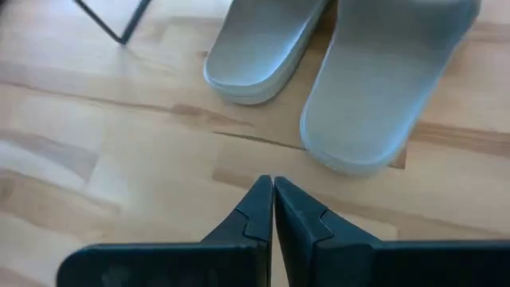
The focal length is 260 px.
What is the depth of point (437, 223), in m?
0.187
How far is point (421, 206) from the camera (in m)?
0.193
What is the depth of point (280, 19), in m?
0.241
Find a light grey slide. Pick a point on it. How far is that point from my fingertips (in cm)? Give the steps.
Where the fingertips would meet: at (279, 186), depth ~ 10.9 cm
Light grey slide: at (397, 37), depth ~ 21.4 cm
Ahead = object depth - fingertip depth = 21.4 - 10.9 = 10.5 cm
Right of the fingertips ~ 10.9 cm
Down from the fingertips ~ -10.7 cm
Distance = sqrt(ahead**2 + right**2 + down**2) = sqrt(10.5**2 + 10.9**2 + (-10.7)**2) = 18.5 cm
